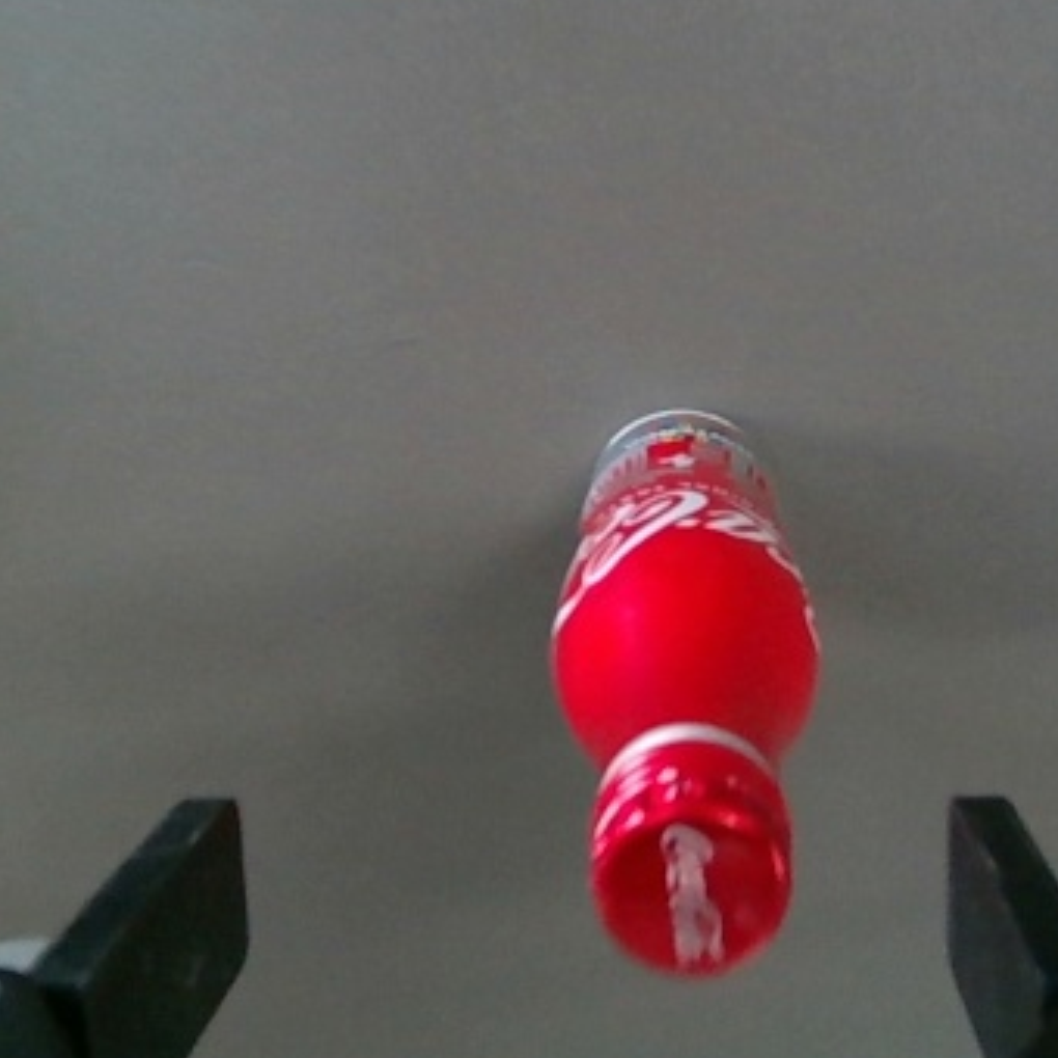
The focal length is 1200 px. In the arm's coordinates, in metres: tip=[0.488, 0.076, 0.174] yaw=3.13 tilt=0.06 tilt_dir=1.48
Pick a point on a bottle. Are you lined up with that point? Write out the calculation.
Bottle: pixel (692, 651)
Spot straight below the gripper: (585, 798)
Gap right in the image ~ 0.015 m
Gap up in the image ~ 0.008 m
Image right, in the arm's axes = (cos(yaw), sin(yaw)) = (cos(3.13), sin(3.13)) = (-1.000, 0.012)
Image up, in the arm's axes = (-sin(yaw), cos(yaw)) = (-0.012, -1.000)
Move = gap right * image right + gap up * image up = 0.015 * (-1.000, 0.012) + 0.008 * (-0.012, -1.000) = (-0.015, -0.008) m
New position = tip + move = (0.488, 0.076) + (-0.015, -0.008) = (0.473, 0.068) m
Distance to move = sqrt((-0.015)**2 + (-0.008)**2) = 0.017 m
Lined up (within 0.02 m)? 0.017 < 0.02, so yes
